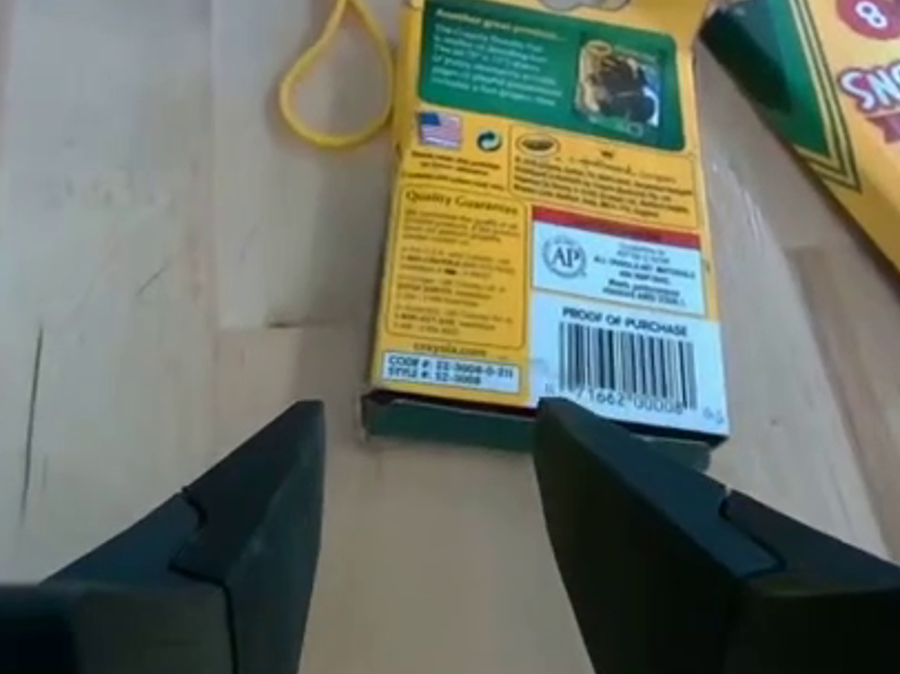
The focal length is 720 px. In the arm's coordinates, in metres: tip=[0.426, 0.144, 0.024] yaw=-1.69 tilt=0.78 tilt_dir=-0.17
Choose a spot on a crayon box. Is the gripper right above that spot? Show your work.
Crayon box: pixel (553, 216)
Spot straight below the gripper: (425, 485)
Offset right in the image ~ 0.026 m
Offset up in the image ~ 0.052 m
Image right, in the arm's axes = (cos(yaw), sin(yaw)) = (cos(-1.69), sin(-1.69)) = (-0.119, -0.993)
Image up, in the arm's axes = (-sin(yaw), cos(yaw)) = (0.993, -0.119)
Move = offset right * image right + offset up * image up = 0.026 * (-0.119, -0.993) + 0.052 * (0.993, -0.119) = (0.049, -0.032) m
New position = tip + move = (0.426, 0.144) + (0.049, -0.032) = (0.475, 0.112) m
Length of the move = sqrt(0.049**2 + (-0.032)**2) = 0.059 m
Lined up (within 0.02 m)? 0.059 >= 0.02, so no
